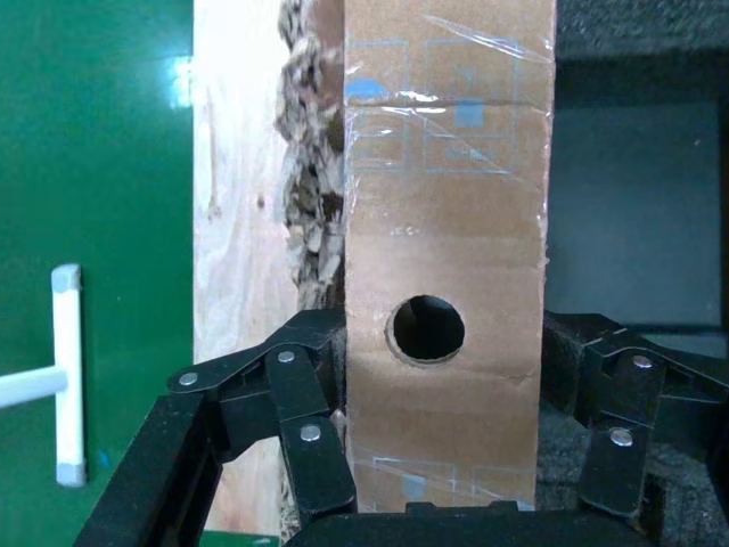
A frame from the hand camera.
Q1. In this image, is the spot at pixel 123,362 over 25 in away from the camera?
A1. no

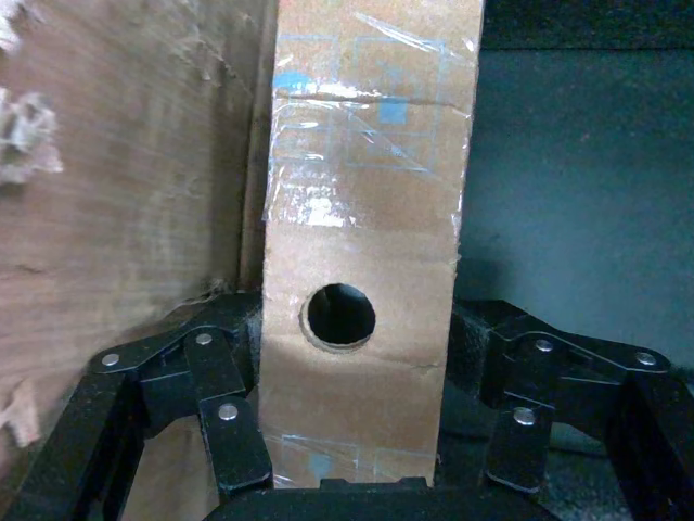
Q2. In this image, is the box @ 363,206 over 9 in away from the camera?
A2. no

